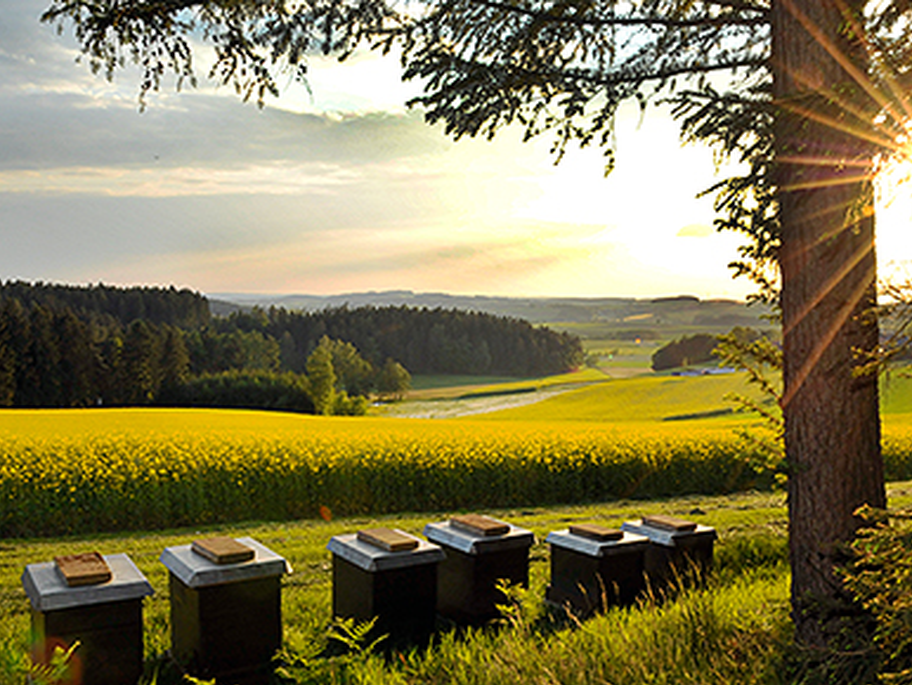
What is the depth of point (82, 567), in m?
4.05
